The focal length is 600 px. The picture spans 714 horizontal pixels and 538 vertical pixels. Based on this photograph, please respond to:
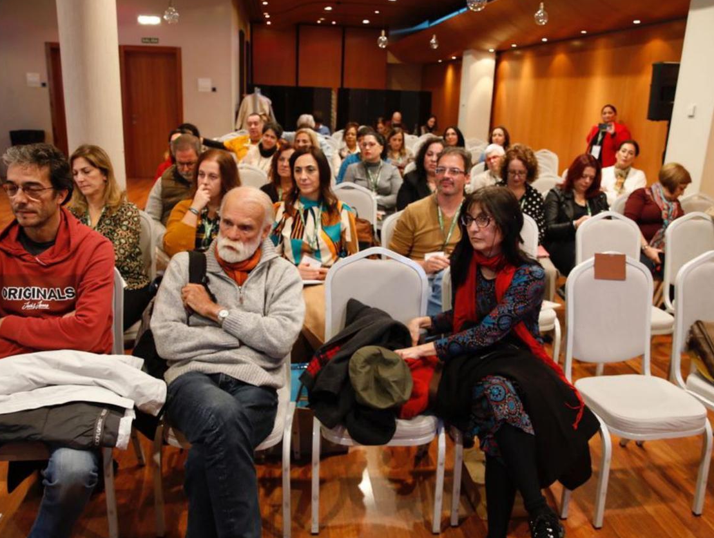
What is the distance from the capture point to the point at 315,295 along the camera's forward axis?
2902 mm

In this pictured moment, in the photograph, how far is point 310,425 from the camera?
2.75 m

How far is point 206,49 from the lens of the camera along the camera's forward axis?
10.4 meters

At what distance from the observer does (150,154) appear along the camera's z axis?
11180 mm

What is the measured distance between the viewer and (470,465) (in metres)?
2.56

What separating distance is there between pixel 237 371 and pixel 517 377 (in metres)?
1.00

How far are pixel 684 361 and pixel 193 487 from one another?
3348mm

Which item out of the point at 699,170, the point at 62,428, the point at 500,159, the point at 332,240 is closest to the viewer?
the point at 62,428

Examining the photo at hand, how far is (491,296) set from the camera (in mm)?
2321

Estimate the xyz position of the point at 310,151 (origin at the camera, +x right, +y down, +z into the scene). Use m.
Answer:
(-0.26, -0.65, 3.31)

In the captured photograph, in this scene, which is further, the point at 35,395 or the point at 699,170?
the point at 699,170

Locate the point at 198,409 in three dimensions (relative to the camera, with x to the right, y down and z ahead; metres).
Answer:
(-0.52, 0.46, 2.00)

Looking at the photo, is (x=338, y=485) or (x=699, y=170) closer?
(x=338, y=485)

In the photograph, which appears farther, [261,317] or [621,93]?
[621,93]

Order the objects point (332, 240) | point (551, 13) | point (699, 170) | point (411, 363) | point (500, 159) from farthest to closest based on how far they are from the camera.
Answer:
point (551, 13), point (699, 170), point (500, 159), point (332, 240), point (411, 363)

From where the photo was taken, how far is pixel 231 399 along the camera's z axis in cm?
204

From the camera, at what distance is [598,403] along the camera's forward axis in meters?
2.38

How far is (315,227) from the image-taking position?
127 inches

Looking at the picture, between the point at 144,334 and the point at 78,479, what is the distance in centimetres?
65

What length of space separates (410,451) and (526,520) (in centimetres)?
65

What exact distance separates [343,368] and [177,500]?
93cm

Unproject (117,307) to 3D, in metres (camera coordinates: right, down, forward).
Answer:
(-0.94, 0.15, 2.38)

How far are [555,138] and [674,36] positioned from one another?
3469 millimetres
